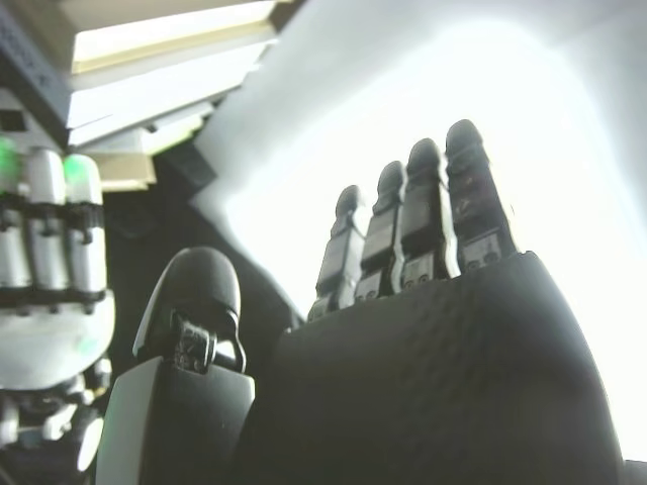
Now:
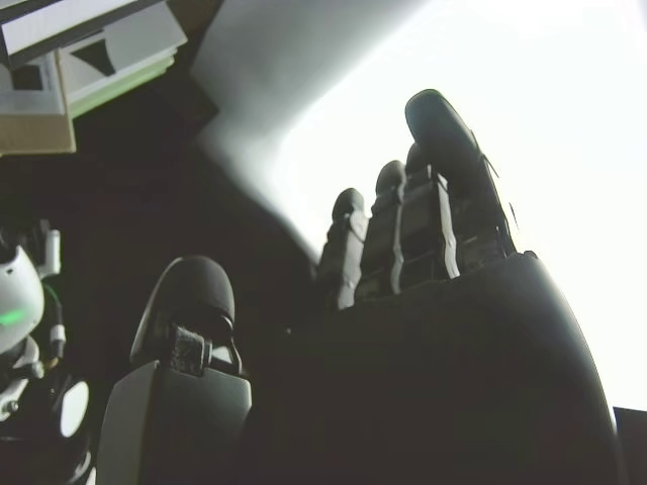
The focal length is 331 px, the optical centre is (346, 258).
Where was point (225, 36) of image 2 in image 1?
[229, 118]
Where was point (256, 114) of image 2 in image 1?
[251, 181]
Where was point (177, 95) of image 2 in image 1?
[181, 162]
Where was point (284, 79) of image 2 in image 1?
[278, 155]
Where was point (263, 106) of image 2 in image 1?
[258, 175]
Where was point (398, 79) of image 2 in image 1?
[373, 160]
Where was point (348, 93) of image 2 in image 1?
[332, 169]
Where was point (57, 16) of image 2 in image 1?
[120, 118]
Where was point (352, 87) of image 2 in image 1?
[335, 164]
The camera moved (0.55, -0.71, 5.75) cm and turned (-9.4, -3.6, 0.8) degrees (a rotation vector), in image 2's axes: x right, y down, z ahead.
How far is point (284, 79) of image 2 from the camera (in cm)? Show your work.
Same point in image 1: (278, 155)
Lens distortion: small
Without the rotation = (278, 155) rotated by (9.4, 3.6, -0.8) degrees = (294, 94)
Parallax in y = 94 - 79 = 15 px
Pixels from centre = 94 - 258 = -164 px
Depth = (focal length * move down - pixels from centre * move ahead) / parallax = (331 * (-0.71) - (-164) * 5.75) / 15 = (-235.01 - (-943)) / 15 = 707.99 / 15 = 47.2 cm
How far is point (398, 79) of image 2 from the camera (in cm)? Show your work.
Same point in image 1: (373, 160)
Lens distortion: small
Without the rotation = (373, 160) rotated by (9.4, 3.6, -0.8) degrees = (395, 96)
Parallax in y = 96 - 79 = 17 px
Pixels from centre = 96 - 258 = -162 px
Depth = (focal length * move down - pixels from centre * move ahead) / parallax = (331 * (-0.71) - (-162) * 5.75) / 17 = (-235.01 - (-931.5)) / 17 = 696.49 / 17 = 41.0 cm
